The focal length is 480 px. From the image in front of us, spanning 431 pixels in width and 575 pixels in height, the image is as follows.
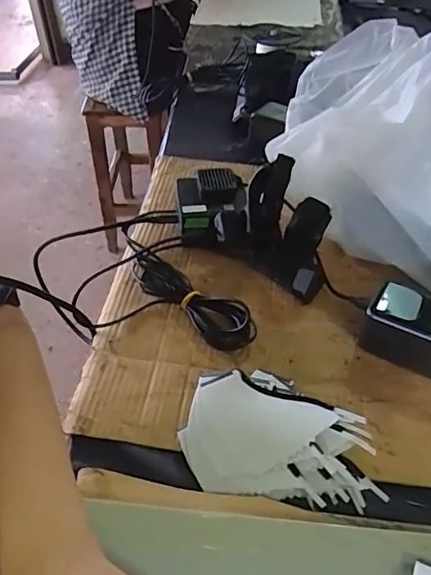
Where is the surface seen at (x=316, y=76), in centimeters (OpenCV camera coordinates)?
(11.2, -23.3, 54.8)

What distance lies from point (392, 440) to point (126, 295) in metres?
0.28

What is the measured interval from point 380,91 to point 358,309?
22.0cm

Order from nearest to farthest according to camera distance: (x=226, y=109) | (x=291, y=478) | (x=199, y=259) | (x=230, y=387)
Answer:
1. (x=291, y=478)
2. (x=230, y=387)
3. (x=199, y=259)
4. (x=226, y=109)

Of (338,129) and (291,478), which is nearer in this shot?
(291,478)

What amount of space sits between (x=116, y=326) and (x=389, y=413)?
0.25 m

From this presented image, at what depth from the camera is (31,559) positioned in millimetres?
243

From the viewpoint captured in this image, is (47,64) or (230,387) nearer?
(230,387)

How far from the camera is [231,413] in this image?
1.175 feet

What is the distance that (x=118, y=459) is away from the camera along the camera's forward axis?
36.8cm

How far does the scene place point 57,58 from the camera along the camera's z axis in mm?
2600

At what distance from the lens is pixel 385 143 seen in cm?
48.0

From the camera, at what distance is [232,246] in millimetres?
513

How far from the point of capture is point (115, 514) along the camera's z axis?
0.977ft

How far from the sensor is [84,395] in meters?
0.41

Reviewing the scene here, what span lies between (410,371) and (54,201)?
5.355 ft

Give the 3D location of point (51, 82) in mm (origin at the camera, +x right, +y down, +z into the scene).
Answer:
(-846, -1058, 2502)

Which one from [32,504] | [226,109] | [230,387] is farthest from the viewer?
[226,109]

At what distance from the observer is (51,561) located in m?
0.24

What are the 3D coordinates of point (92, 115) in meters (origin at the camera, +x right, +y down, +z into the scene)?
(-0.324, -0.450, 1.270)

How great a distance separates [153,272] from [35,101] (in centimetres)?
222.4

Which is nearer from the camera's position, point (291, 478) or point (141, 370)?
point (291, 478)

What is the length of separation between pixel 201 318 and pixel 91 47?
0.99 m
